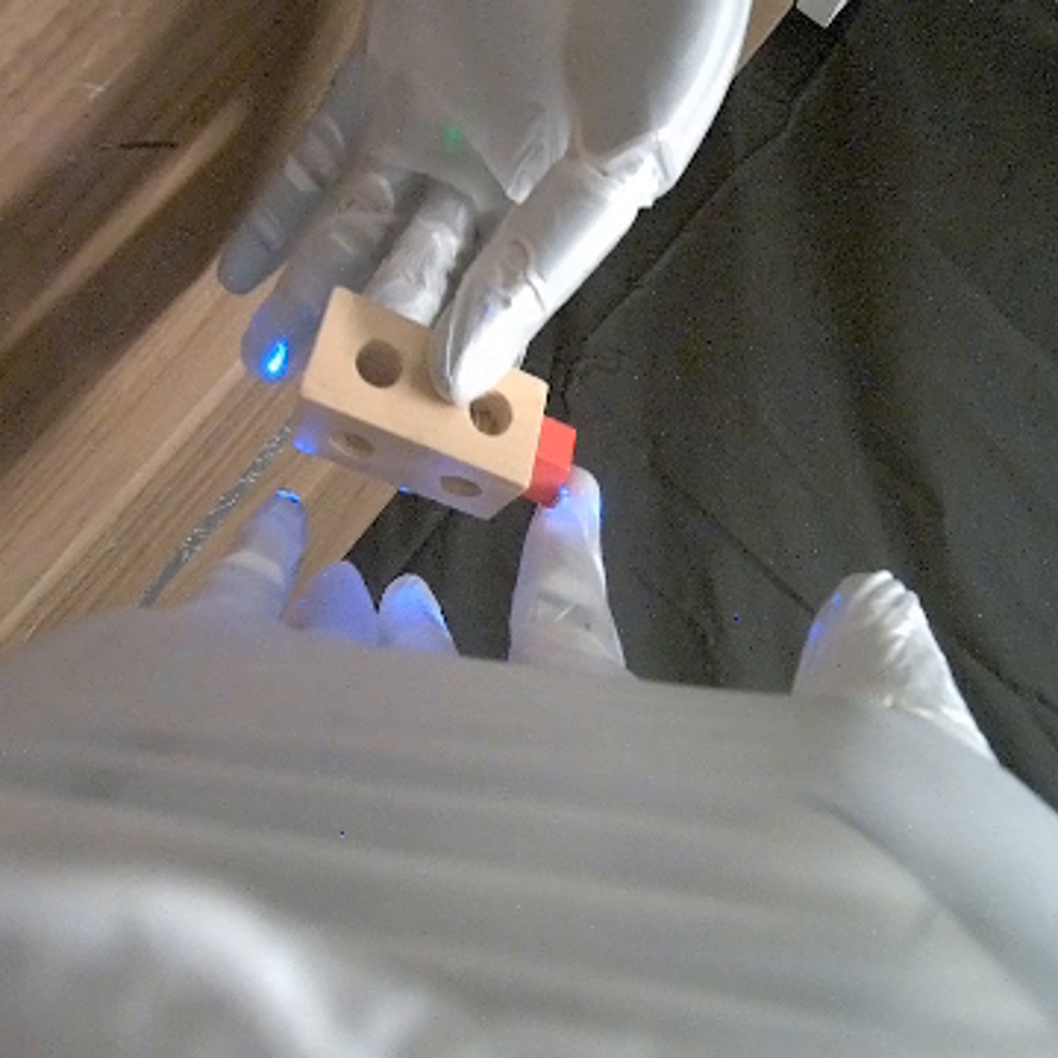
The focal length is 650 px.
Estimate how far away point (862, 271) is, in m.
0.737
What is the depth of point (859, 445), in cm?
70.7
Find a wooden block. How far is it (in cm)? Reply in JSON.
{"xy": [451, 454], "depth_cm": 16.7}
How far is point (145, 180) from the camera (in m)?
0.218
